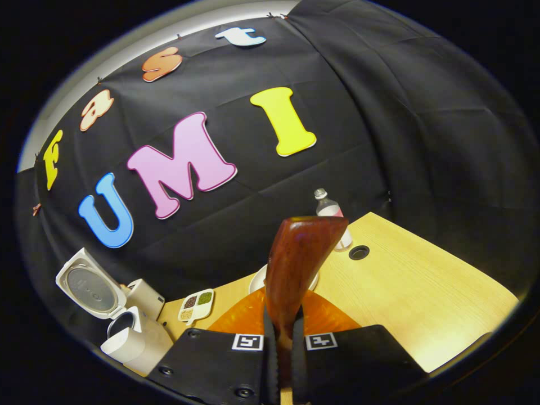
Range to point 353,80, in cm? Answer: 57.1
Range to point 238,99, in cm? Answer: 56.6
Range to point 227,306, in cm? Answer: 44.5
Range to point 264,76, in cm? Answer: 56.2
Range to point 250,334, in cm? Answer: 6.4
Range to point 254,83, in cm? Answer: 56.3
